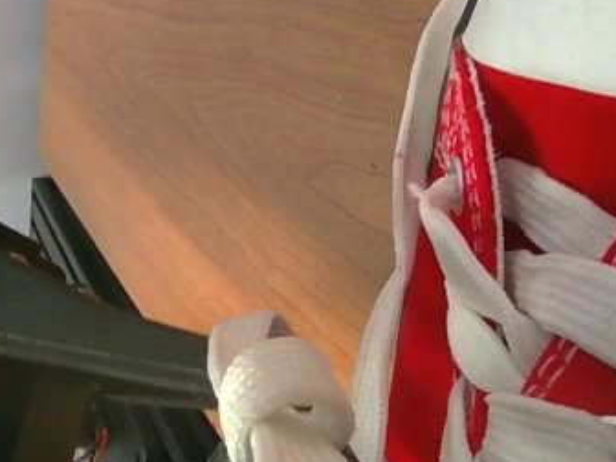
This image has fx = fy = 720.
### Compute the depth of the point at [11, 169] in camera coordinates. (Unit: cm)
68.5 centimetres, roughly.

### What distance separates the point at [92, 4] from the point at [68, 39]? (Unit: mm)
Roughly 73 millimetres in a straight line.

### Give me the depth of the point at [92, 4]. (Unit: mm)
Maybe 466 millimetres.

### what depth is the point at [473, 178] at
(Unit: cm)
I'd estimate 10.7 centimetres.

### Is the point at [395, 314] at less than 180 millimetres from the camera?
yes

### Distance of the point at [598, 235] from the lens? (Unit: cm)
Its depth is about 9.2 centimetres.

